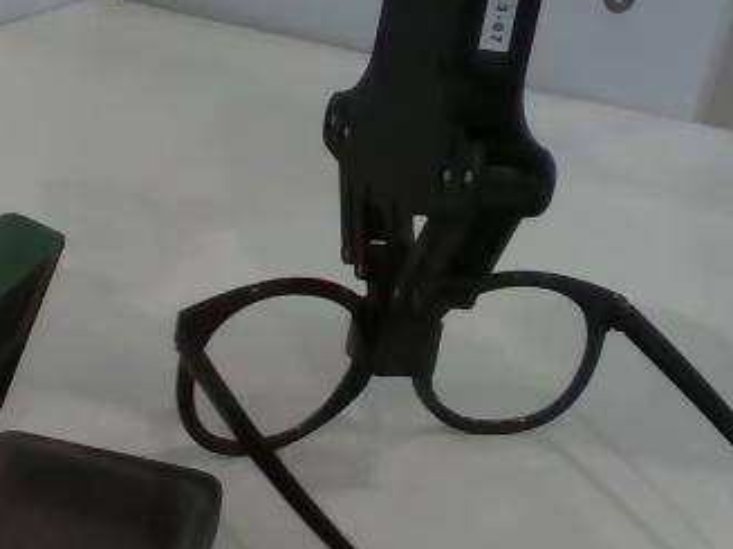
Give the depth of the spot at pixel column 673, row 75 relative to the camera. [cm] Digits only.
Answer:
82.4
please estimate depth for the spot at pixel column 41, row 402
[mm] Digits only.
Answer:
401
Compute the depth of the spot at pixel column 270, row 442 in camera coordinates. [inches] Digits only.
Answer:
15.7
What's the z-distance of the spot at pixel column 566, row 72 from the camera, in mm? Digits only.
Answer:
835
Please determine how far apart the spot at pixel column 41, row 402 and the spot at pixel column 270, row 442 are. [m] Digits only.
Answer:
0.069
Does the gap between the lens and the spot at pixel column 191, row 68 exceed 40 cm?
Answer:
yes
